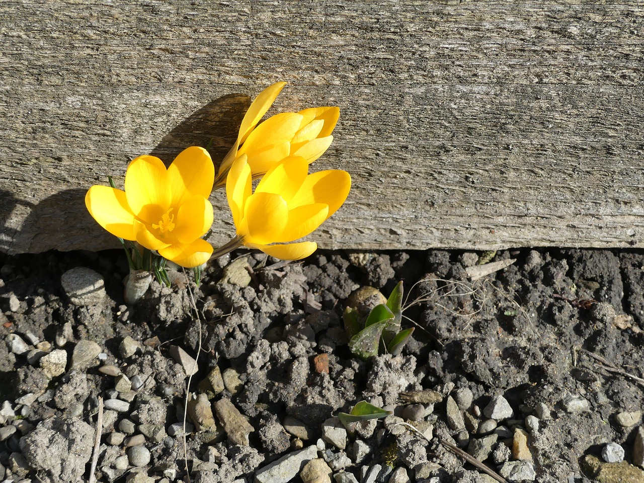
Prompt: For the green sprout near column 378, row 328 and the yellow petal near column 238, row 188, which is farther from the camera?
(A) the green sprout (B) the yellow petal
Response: (A)

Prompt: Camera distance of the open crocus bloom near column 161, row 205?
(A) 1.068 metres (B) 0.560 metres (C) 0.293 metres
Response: (C)

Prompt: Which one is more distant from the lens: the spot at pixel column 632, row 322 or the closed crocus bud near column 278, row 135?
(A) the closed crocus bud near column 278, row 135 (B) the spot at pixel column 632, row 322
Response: (B)

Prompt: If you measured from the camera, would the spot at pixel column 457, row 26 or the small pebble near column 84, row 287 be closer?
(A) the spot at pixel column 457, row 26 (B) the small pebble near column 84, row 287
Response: (A)

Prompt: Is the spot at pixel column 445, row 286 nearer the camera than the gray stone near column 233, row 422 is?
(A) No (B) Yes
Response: (A)

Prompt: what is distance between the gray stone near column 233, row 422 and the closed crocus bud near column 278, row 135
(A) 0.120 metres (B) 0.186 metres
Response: (A)

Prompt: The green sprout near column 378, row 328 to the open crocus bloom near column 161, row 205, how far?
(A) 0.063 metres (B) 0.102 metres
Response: (B)

